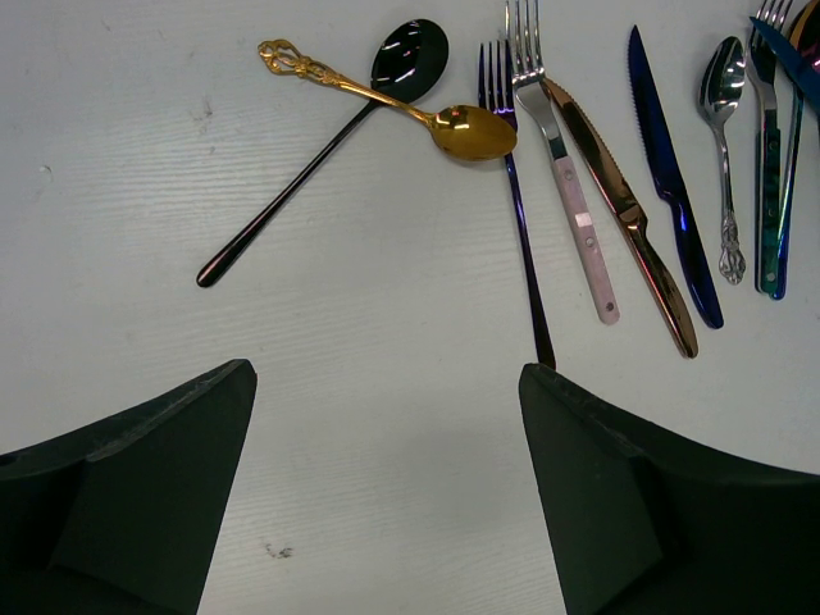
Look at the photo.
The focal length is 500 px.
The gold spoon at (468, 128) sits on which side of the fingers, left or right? right
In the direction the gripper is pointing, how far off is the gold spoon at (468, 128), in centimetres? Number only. 19.8
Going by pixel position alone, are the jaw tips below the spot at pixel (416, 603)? no
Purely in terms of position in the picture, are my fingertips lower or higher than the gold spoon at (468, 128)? lower
